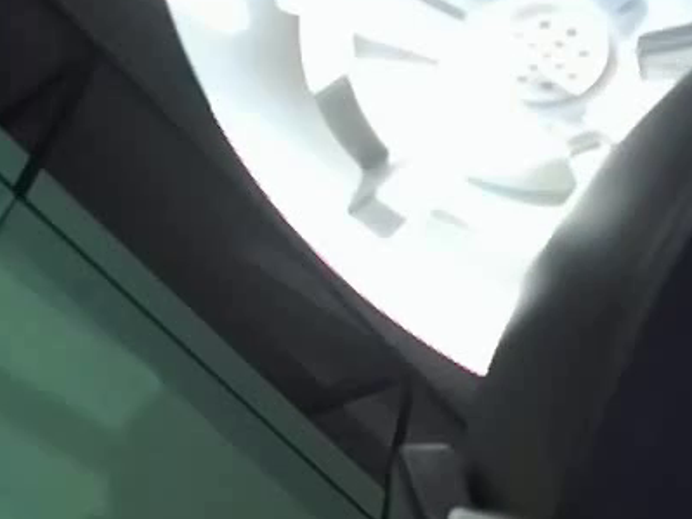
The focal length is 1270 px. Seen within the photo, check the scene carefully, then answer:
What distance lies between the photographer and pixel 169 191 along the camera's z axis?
196.6cm

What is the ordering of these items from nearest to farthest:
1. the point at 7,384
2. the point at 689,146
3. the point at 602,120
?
the point at 689,146 < the point at 602,120 < the point at 7,384

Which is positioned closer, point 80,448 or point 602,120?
point 602,120

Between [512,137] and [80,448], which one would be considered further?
[80,448]

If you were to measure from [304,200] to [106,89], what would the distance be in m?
1.54

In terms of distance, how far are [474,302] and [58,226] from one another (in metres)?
1.28

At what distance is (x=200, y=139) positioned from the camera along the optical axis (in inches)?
75.74

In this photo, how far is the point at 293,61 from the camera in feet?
1.20

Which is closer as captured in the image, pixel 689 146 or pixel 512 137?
pixel 689 146

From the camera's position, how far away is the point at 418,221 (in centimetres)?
38.7

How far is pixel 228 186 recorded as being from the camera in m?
1.97

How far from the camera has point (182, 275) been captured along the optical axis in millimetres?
2040

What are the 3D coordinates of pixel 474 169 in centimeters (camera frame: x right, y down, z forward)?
(3.6, -2.5, 37.1)

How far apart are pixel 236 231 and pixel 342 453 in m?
0.39

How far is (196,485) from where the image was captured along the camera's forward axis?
71.71 inches

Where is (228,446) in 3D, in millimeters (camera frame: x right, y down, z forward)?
(-165, 262, 1751)

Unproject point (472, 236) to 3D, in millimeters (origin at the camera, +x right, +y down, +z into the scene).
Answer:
(38, -6, 391)

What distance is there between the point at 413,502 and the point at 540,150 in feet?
0.74

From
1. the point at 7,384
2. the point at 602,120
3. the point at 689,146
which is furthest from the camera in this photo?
the point at 7,384

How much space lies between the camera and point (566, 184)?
0.37 m

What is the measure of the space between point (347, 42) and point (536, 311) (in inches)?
7.98

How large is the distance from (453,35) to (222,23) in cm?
6.8

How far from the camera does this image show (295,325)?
214.9cm
